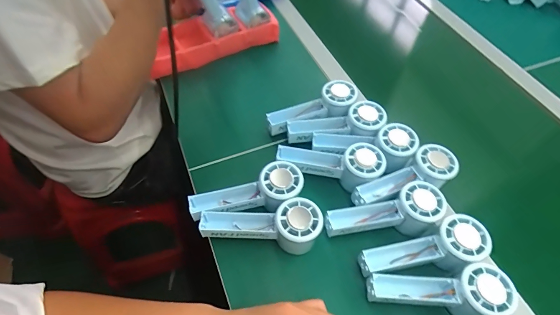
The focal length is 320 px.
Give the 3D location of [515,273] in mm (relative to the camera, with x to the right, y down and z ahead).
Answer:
(705, 349, 962)

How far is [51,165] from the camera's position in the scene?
0.572 meters

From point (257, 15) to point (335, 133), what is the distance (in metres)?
0.307

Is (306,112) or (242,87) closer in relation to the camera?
(306,112)

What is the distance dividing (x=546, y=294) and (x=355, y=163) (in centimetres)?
88.2

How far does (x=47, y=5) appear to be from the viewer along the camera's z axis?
35.8cm

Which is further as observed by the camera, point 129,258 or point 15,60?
point 129,258

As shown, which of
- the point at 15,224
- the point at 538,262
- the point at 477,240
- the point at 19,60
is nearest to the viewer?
the point at 19,60

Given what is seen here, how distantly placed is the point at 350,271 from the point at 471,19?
2.816 feet

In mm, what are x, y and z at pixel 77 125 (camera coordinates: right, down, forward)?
(-273, -43, 432)

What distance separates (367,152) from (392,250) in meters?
0.135

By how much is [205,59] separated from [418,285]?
53.1 centimetres

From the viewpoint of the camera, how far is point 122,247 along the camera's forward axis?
0.912 meters

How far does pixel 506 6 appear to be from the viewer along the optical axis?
0.847 metres

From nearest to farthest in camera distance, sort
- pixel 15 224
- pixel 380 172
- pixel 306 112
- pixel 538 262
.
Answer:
pixel 380 172 < pixel 306 112 < pixel 538 262 < pixel 15 224

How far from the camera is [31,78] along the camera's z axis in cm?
35.3

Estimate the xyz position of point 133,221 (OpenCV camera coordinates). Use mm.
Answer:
(-381, 166, 831)

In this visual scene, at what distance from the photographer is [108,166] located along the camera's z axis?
23.78 inches

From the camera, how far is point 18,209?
1.032m

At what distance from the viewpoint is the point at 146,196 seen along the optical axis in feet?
2.265

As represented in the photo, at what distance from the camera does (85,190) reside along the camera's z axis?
2.098 feet

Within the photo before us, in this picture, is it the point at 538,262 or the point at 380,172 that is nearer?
the point at 380,172

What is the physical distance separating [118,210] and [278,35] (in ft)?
1.874
